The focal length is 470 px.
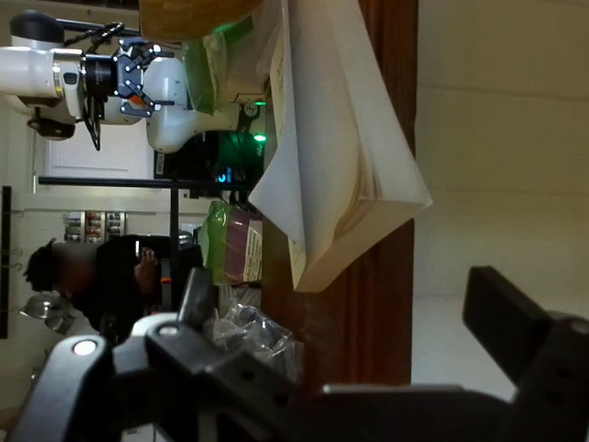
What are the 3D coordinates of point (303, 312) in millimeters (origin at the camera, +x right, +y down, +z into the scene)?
(7, 72, 374)

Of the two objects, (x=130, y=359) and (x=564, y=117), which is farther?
(x=564, y=117)

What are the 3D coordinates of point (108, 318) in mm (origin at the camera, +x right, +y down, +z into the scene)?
(-402, 211, 982)

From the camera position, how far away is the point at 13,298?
2645 millimetres

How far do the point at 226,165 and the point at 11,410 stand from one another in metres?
2.04

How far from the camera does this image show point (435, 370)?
1.237 feet

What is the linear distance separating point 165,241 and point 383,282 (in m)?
1.89

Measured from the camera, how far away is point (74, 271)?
202.2 cm

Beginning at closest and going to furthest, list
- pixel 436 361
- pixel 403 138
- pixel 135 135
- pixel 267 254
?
pixel 403 138 < pixel 436 361 < pixel 267 254 < pixel 135 135

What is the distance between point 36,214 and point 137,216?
60.7 cm

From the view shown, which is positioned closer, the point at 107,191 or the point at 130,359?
the point at 130,359

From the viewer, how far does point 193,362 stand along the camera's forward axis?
0.10m

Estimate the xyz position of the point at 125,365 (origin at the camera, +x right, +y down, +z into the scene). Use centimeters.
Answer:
(-4.0, 3.4, 10.7)

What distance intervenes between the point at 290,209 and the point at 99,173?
298.6cm

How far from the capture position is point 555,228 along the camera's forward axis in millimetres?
409

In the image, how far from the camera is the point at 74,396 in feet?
0.29

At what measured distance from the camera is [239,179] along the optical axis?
1587 millimetres

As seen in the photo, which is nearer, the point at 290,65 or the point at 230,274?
the point at 290,65

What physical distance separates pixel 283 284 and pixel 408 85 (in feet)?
0.72

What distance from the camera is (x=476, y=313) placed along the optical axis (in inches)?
6.23

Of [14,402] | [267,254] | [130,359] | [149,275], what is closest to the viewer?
[130,359]

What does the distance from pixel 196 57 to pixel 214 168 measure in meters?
0.83

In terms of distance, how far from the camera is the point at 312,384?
1.132 ft
